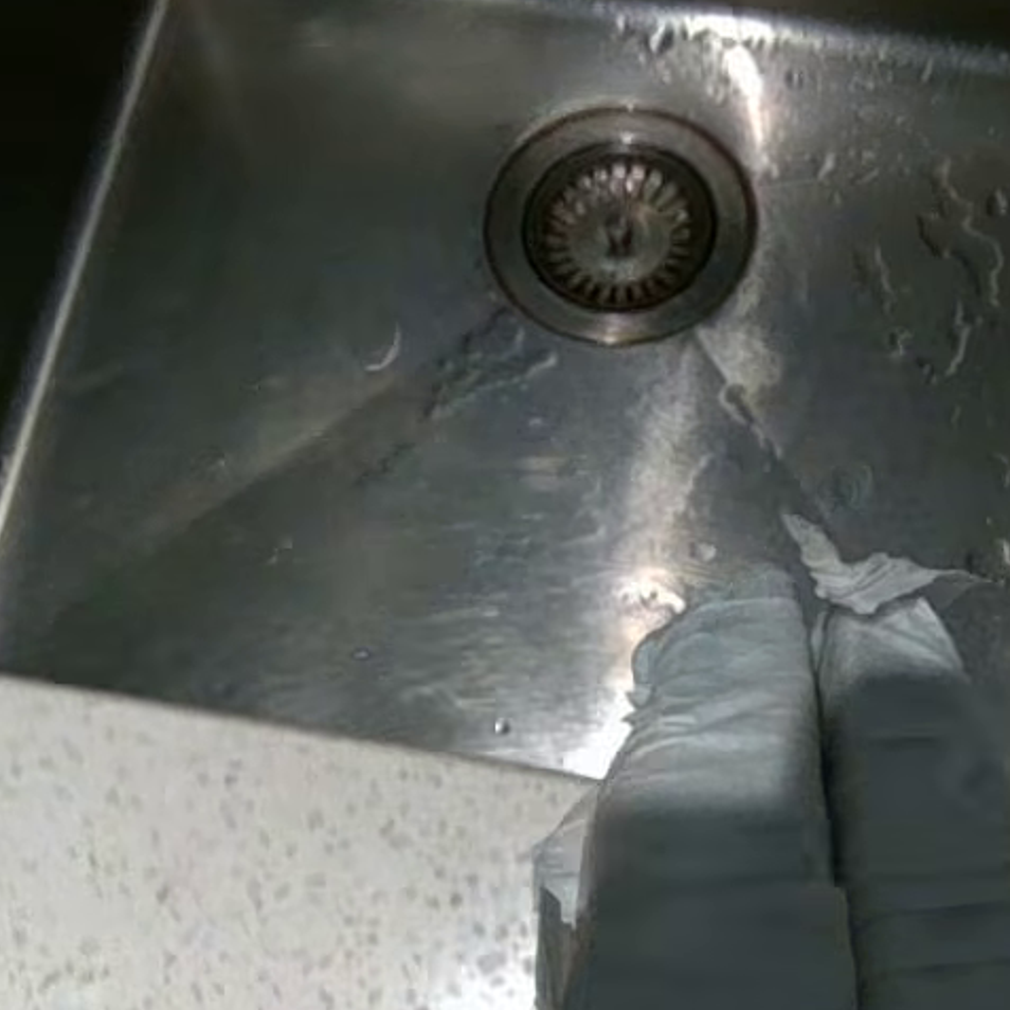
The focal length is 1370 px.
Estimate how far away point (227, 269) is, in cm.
62.0
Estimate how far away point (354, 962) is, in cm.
30.0
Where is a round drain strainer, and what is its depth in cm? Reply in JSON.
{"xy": [623, 195], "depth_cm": 62.3}
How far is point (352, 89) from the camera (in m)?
0.643
